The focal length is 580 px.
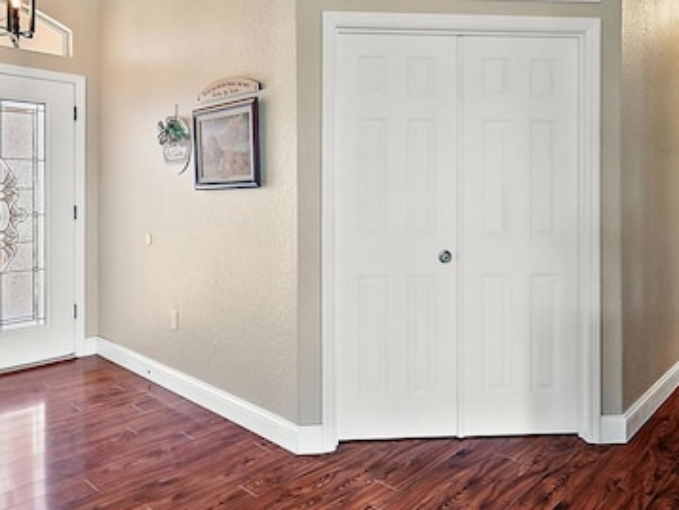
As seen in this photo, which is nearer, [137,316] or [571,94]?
[571,94]

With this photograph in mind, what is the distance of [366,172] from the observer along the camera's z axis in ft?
9.26

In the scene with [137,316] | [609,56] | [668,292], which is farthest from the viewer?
[137,316]

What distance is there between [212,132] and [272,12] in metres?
0.81

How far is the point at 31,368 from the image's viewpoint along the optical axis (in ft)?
14.5

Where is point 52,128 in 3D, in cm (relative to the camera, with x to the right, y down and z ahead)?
(-213, -96, 440)

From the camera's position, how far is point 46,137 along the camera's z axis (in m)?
4.38

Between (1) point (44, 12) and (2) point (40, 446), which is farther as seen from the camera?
(1) point (44, 12)

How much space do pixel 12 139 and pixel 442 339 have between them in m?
3.38

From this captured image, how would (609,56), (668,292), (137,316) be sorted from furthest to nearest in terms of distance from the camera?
(137,316) > (668,292) > (609,56)

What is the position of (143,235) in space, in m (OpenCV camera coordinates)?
(-1.36, -0.16, 4.16)

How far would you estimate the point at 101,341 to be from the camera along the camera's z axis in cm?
471

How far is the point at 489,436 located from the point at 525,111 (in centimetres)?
165

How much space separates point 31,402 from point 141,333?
0.76 metres

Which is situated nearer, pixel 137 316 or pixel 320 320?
pixel 320 320

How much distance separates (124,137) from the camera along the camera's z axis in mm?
4314

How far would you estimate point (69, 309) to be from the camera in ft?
15.1

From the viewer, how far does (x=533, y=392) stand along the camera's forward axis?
9.68ft

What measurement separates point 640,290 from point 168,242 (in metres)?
2.89

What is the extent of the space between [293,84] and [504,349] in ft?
5.53

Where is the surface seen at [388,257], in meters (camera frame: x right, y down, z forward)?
(0.25, 0.01, 2.88)

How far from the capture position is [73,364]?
4.52 meters

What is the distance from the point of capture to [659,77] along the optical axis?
10.5 feet
